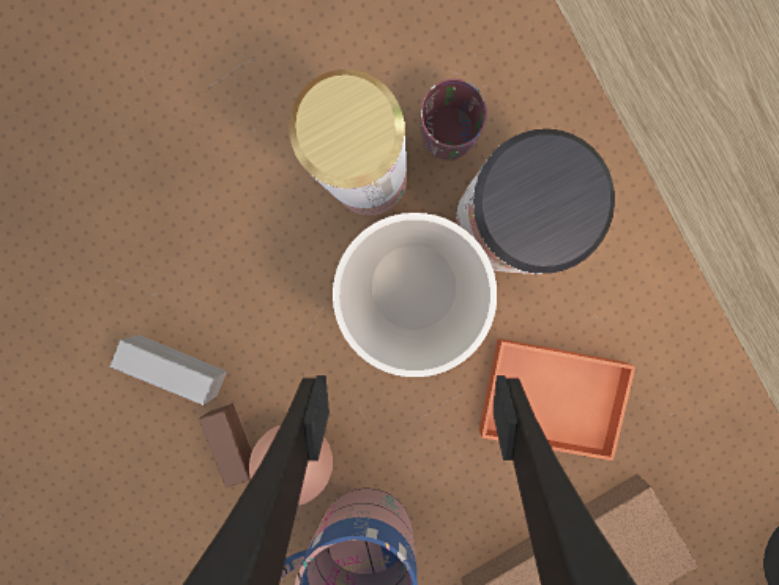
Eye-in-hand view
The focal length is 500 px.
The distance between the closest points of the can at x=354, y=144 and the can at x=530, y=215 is 4 centimetres.
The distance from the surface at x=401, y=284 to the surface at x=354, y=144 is 15 centimetres.
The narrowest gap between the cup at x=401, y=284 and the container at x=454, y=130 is 5 centimetres.
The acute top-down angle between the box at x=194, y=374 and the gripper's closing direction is 23°.
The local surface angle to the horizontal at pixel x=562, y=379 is 0°.
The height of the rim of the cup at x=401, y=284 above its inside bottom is 11 centimetres.
